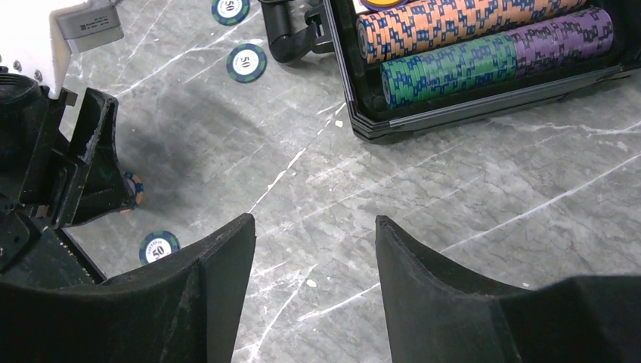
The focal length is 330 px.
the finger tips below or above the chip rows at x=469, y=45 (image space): below
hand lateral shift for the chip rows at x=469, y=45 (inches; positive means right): 4.4
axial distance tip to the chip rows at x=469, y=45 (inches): 6.1
